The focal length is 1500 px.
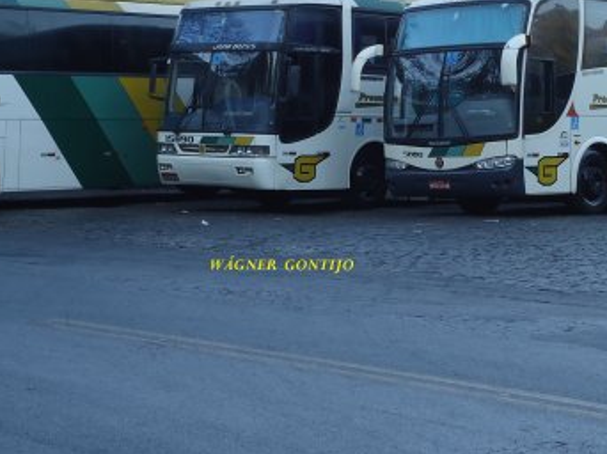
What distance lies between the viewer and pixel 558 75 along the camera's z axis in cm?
2227

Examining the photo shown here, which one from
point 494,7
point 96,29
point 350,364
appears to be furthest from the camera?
point 96,29

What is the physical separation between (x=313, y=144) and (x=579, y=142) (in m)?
4.38

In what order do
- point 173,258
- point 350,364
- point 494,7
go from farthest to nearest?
point 494,7 → point 173,258 → point 350,364

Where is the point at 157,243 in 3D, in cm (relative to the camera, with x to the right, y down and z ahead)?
(-187, 21, 1925)

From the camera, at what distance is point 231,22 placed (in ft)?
80.4

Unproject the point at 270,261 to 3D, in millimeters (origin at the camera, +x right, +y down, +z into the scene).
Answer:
(-367, 386, 16841)

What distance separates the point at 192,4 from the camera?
2543 cm

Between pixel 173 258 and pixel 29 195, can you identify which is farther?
pixel 29 195

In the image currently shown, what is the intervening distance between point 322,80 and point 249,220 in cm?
299

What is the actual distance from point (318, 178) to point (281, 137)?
3.59ft

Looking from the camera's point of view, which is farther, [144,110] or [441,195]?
[144,110]

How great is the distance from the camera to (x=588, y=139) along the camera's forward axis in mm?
22853

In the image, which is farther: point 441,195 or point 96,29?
point 96,29

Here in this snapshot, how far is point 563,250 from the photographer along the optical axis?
57.1ft

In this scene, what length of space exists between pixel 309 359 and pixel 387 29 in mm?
16826

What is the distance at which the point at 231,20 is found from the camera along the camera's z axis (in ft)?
80.5

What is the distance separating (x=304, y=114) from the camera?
79.4 feet

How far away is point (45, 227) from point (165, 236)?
8.42 feet

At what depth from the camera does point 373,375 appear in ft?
29.9

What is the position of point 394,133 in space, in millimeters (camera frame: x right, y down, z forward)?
(1411, -1438, 23042)

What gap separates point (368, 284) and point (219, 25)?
1107 centimetres

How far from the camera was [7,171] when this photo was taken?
25.1 m
